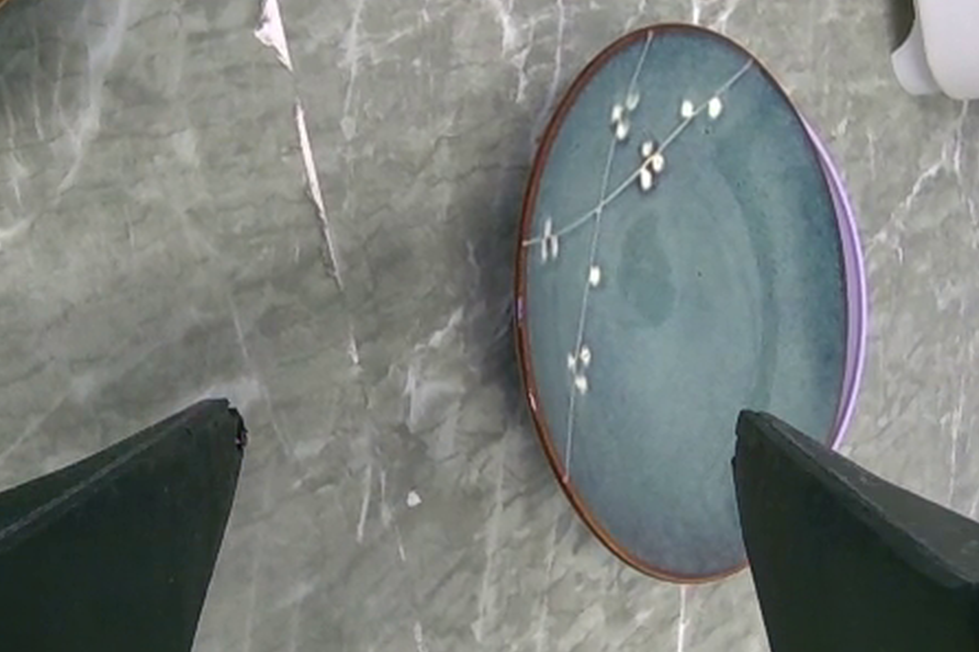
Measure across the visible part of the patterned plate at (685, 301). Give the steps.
Physical span ≈ 20.7 cm
Edge pixels: (689, 27), (689, 580)
Span in pixels = 580 − 27 = 553 px
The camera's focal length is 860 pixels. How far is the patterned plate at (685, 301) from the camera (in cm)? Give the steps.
Depth = focal length × physical span ÷ span in pixels = 860 × 20.7 ÷ 553 = 32.2 cm
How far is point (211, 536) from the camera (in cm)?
13.7
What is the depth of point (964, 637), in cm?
7.1
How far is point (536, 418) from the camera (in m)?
0.264
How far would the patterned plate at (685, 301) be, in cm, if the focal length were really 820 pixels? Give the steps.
Depth = focal length × physical span ÷ span in pixels = 820 × 20.7 ÷ 553 = 30.7 cm
